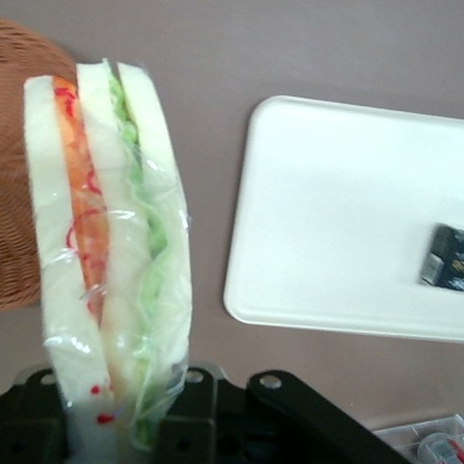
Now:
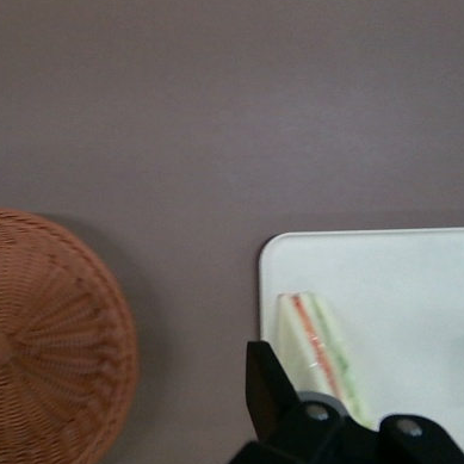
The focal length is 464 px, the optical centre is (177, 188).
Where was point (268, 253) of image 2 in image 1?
[261, 113]
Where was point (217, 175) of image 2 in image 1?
[224, 26]
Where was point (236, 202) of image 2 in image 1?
[238, 57]
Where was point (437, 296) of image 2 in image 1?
[411, 181]
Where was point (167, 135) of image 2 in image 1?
out of view
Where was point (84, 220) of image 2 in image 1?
[80, 50]
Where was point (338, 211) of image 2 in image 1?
[337, 83]
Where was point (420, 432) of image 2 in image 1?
on the gripper
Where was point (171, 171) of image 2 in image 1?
[177, 12]
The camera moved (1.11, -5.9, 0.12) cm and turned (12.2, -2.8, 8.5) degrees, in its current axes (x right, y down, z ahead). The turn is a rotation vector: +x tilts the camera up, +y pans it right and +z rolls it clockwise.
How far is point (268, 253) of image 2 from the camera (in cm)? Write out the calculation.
In image 1: (261, 113)
Lens distortion: small
Corrected for the turn = (261, 113) rotated by (-12.2, 2.8, -8.5) degrees = (279, 199)
Shift in y = 199 - 253 = -54 px
Pixels from centre = 199 - 188 = 11 px
Depth = (focal length * move down - pixels from centre * move ahead) / shift = (464 * (-5.9) - 11 * 0.12) / (-54) = (-2737.6 - 1.32) / (-54) = -2738.92 / (-54) = 50.7 cm
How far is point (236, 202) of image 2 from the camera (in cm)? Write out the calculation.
In image 1: (238, 57)
Lens distortion: small
Corrected for the turn = (238, 57) rotated by (-12.2, 2.8, -8.5) degrees = (246, 149)
Shift in y = 149 - 202 = -53 px
Pixels from centre = 149 - 188 = -39 px
Depth = (focal length * move down - pixels from centre * move ahead) / shift = (464 * (-5.9) - (-39) * 0.12) / (-53) = (-2737.6 - (-4.68)) / (-53) = -2732.92 / (-53) = 51.6 cm
